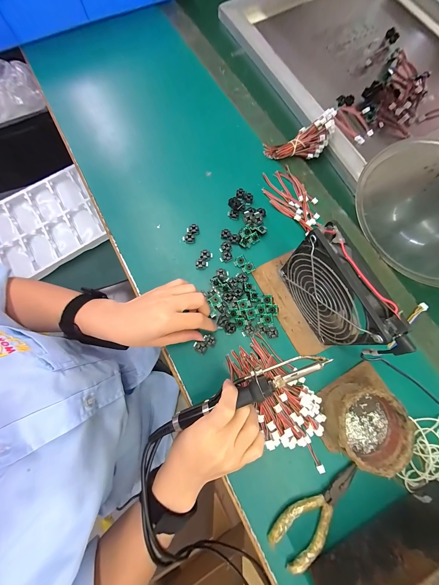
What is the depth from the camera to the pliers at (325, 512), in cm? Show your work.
Edge pixels: (353, 463), (292, 574)
True size parallel to the image plane ≈ 14.3 cm
Size in pixels = √((353 − 292)² + (574 − 463)²) = 127 px
Focal length ≈ 210 px
Depth = focal length × true size ÷ size in pixels = 210 × 14.3 ÷ 127 = 23.6 cm
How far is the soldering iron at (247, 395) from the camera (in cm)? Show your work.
Edge pixels: (152, 443), (306, 357)
True size parallel to the image plane ≈ 19.3 cm
Size in pixels = √((306 − 152)² + (443 − 357)²) = 176 px
Depth = focal length × true size ÷ size in pixels = 210 × 19.3 ÷ 176 = 23.0 cm
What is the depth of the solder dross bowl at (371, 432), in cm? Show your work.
Edge pixels: (377, 389), (377, 475)
True size parallel to the image plane ≈ 10.1 cm
Size in pixels = 475 − 389 = 86 px
Depth = focal length × true size ÷ size in pixels = 210 × 10.1 ÷ 86 = 24.7 cm
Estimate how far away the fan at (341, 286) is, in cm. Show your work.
Edge pixels: (312, 229), (398, 354)
True size parallel to the image plane ≈ 17.5 cm
Size in pixels = √((398 − 312)² + (354 − 229)²) = 152 px
Depth = focal length × true size ÷ size in pixels = 210 × 17.5 ÷ 152 = 24.2 cm
